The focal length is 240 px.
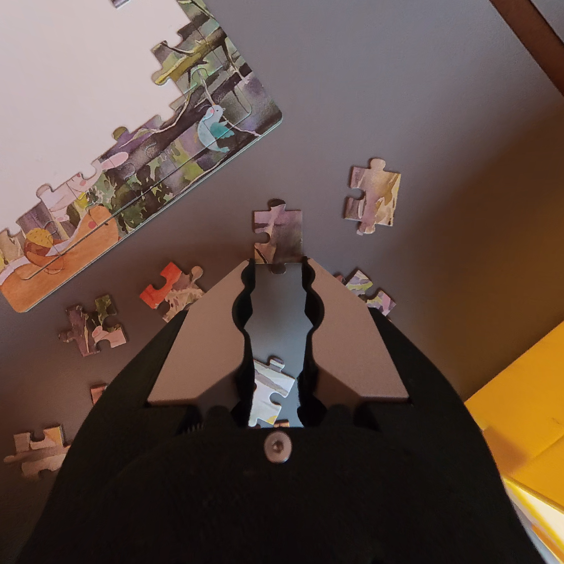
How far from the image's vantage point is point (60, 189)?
15.3cm

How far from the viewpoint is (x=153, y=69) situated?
151 millimetres

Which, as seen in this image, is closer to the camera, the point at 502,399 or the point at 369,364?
the point at 369,364

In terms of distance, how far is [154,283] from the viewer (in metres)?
0.156

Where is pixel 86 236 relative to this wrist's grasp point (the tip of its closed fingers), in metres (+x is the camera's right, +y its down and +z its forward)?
(-0.126, -0.017, 0.001)

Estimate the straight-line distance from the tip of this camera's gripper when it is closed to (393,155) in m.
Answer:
0.101

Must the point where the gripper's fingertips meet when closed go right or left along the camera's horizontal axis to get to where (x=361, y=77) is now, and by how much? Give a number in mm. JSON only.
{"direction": "right", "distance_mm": 53}

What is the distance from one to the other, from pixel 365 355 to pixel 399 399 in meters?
0.015

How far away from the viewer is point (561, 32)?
5.90 inches

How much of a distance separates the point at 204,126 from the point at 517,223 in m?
0.213

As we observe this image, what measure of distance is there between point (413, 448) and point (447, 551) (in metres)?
0.017

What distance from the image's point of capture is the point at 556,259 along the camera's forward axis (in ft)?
0.506

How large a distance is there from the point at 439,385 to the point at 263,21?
0.720 ft

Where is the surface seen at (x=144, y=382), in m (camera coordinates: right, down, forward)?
(-0.039, 0.029, 0.067)

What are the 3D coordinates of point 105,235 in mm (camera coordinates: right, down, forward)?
(-115, -30, 155)

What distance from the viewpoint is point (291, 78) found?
0.152 metres

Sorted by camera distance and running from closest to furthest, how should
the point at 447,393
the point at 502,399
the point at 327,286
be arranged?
the point at 447,393, the point at 327,286, the point at 502,399

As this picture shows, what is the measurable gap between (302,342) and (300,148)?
0.416ft

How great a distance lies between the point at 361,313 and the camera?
0.092 metres

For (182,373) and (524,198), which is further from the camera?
(524,198)

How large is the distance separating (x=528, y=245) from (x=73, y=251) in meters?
0.297

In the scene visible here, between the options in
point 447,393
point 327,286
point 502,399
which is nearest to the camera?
point 447,393

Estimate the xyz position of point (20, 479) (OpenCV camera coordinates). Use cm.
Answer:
(-17.6, 13.3, 15.9)

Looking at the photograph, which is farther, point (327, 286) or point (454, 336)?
point (454, 336)

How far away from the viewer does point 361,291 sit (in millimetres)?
156

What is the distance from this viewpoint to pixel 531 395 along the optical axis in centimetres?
12.7

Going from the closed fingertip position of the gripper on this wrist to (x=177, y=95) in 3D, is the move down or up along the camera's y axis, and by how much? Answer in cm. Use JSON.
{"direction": "up", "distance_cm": 10.7}
